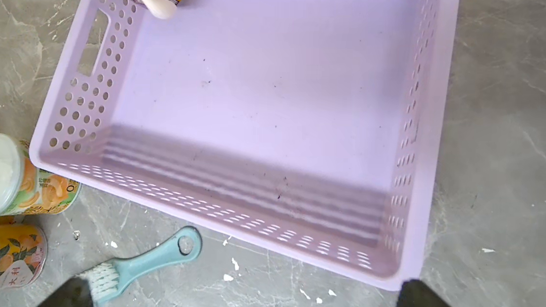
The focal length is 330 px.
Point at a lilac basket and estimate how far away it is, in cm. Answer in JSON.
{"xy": [252, 114], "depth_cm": 34.6}
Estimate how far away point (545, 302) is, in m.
0.25
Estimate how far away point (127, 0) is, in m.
0.39
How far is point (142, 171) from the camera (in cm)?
36.8
